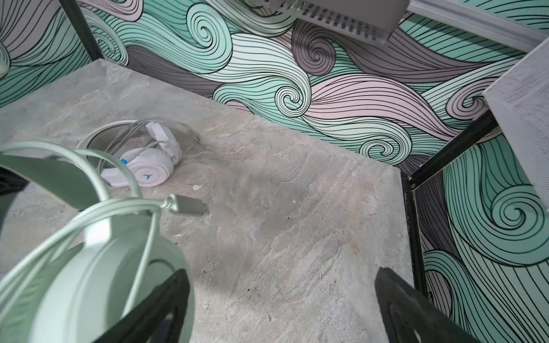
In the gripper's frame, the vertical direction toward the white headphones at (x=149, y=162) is down.
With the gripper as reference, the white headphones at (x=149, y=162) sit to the left.
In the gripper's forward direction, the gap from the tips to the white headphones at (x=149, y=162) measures 30 cm.
